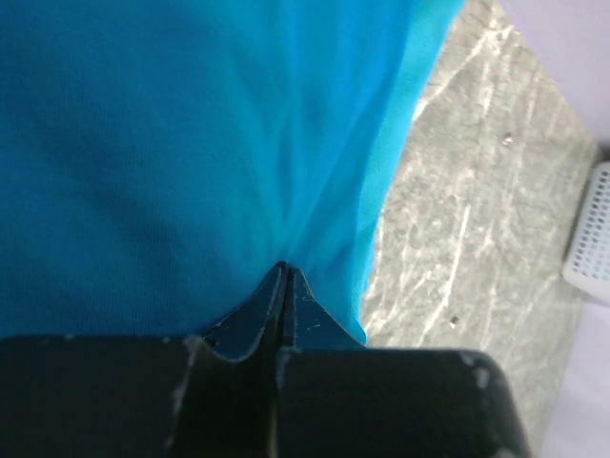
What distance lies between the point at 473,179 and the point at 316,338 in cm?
32.2

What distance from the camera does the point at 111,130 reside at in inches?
5.21

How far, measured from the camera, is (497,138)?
36.4 cm

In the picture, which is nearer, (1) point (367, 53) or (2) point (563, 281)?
(1) point (367, 53)

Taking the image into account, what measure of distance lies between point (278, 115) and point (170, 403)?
0.145 m

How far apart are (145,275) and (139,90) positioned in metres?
0.071

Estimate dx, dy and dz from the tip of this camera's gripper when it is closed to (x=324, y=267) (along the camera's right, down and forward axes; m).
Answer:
(0.016, -0.001, 0.026)

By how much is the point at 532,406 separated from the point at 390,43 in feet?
2.527

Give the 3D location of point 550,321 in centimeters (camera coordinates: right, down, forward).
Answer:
(42.3, 15.3, 63.2)

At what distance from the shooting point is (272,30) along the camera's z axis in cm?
14.8

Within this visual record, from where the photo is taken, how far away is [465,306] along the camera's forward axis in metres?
0.401

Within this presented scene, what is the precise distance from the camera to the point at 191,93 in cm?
14.2

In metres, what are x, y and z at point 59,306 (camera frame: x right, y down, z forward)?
(-0.089, 0.028, 0.135)

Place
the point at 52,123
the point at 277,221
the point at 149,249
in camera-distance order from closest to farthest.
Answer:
the point at 52,123, the point at 149,249, the point at 277,221

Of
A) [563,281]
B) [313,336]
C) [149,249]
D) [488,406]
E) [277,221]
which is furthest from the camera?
[563,281]

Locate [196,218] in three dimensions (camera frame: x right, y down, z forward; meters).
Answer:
(-0.045, -0.006, 0.156)

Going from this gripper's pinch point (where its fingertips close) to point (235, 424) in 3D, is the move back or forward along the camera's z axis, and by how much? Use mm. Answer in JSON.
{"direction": "back", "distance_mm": 93}

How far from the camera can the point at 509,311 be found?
0.492m

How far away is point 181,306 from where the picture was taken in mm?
160

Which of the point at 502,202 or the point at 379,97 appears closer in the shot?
the point at 379,97

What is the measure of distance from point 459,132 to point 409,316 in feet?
0.543

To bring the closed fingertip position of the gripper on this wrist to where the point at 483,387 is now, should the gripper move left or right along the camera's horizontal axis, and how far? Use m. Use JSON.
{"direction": "right", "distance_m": 0.021}

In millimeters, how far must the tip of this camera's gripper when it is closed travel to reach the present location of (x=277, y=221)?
33

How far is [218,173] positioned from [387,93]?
0.080 meters

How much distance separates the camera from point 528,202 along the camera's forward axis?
1.485 feet

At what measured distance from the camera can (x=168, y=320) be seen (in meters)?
0.158

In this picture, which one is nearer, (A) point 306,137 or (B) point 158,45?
(B) point 158,45
